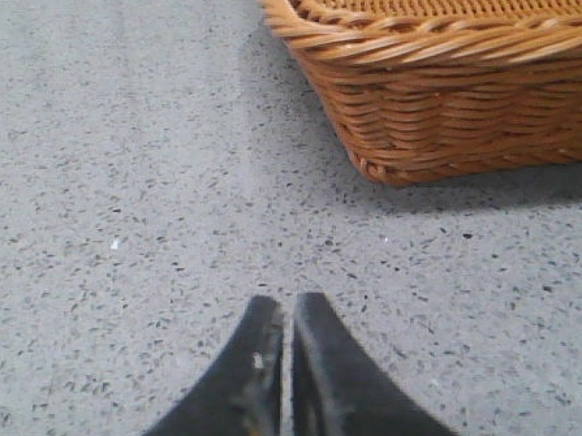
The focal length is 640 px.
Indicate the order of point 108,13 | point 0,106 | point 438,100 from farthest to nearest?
point 108,13 → point 0,106 → point 438,100

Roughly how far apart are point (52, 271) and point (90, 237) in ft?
0.058

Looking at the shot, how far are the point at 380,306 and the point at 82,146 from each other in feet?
0.466

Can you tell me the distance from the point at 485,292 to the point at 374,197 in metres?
0.054

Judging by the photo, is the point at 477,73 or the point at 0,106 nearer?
the point at 477,73

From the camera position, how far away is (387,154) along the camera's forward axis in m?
0.214

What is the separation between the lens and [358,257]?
20.2cm

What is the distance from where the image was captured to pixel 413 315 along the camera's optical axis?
182 mm

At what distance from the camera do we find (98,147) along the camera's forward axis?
25.6 cm

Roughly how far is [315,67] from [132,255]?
0.082 m

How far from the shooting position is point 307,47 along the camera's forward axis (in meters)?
0.173

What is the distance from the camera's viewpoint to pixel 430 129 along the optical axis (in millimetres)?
200

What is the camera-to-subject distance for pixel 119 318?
0.600 feet

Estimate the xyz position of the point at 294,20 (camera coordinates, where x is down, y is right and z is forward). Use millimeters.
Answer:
(-56, 1, 178)

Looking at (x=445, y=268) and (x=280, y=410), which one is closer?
(x=280, y=410)

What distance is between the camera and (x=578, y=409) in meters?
0.158

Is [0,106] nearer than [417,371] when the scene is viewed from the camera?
No

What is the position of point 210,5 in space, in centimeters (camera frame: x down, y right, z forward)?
(-13.0, -4.9, 38.7)

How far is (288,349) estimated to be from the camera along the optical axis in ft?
0.508

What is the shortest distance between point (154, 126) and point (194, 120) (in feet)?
0.057

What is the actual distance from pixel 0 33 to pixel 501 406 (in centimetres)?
32.7

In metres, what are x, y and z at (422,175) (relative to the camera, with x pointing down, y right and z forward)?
(-0.015, 0.045, 0.221)

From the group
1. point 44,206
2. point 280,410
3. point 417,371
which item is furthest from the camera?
point 44,206
